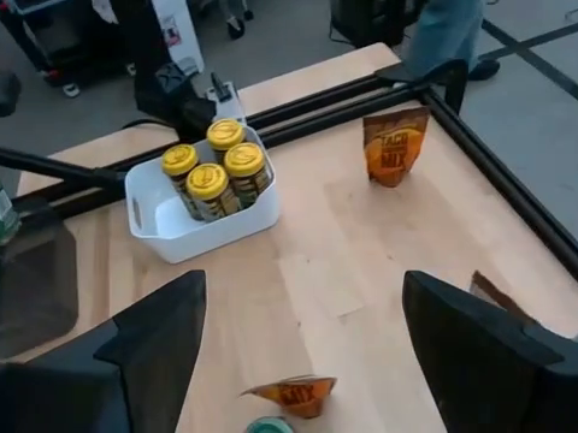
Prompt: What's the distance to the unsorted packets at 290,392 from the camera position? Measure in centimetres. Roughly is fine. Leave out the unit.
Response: 36

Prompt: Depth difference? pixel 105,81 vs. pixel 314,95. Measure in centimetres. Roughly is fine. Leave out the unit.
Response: 185

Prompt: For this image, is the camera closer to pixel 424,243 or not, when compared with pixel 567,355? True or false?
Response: false

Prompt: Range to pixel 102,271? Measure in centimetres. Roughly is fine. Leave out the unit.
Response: 55

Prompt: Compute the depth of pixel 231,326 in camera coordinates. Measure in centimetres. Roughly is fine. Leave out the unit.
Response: 47

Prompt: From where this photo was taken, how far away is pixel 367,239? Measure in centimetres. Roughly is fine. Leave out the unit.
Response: 51

